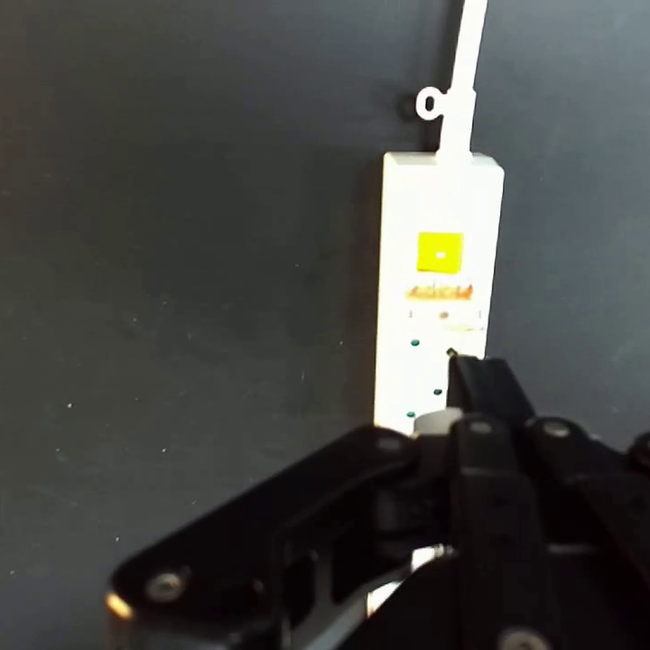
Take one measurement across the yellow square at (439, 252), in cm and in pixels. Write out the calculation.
Actual size ≈ 2.0 cm
Endpoints: (418, 252), (462, 254)
Size in the image = sqrt((462 - 418)^2 + (254 - 252)^2) = 44 px
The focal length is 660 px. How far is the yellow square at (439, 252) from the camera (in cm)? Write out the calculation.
Distance = focal length * actual size / size in the image = 660 * 2.0 / 44 = 30.0 cm
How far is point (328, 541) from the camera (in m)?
0.11
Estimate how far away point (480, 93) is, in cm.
30.8
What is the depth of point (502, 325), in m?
0.36
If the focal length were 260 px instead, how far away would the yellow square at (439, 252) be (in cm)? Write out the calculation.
Distance = focal length * actual size / size in the image = 260 * 2.0 / 44 = 11.8 cm
